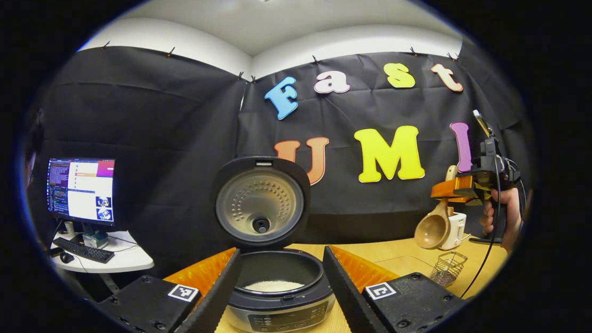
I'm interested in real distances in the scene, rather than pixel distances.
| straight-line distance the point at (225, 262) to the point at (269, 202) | 244 millimeters |
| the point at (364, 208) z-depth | 722 millimeters |
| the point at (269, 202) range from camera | 351 millimeters |
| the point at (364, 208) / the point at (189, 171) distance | 933 millimeters |
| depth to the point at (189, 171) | 810 millimeters |
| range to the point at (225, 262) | 107 millimeters |
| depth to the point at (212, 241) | 836 millimeters |
